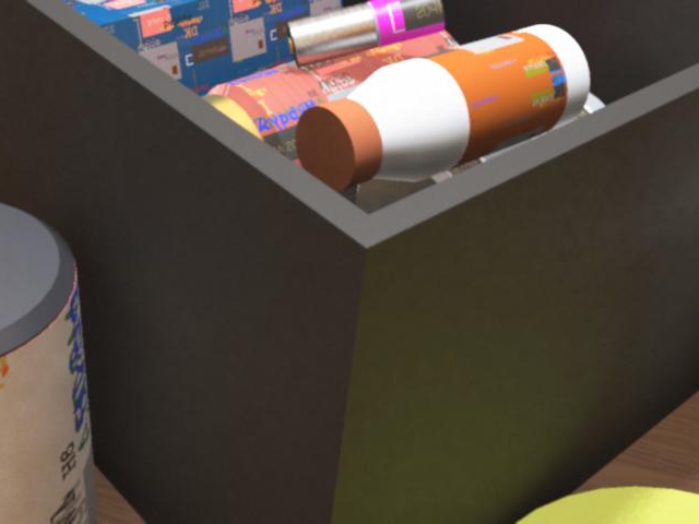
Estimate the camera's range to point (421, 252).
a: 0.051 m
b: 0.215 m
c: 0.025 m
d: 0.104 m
b: 0.215 m
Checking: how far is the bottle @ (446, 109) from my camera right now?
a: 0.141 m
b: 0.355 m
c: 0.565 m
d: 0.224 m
b: 0.355 m
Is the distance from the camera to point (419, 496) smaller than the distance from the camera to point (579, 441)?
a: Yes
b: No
a: Yes
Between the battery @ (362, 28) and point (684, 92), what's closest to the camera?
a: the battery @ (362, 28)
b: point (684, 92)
b: point (684, 92)
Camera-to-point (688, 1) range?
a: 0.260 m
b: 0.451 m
b: 0.451 m
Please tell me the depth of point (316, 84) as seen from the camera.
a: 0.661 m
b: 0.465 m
b: 0.465 m
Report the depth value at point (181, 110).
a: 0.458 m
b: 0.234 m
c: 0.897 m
b: 0.234 m
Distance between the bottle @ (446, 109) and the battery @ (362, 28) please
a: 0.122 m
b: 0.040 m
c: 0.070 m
a: 0.122 m
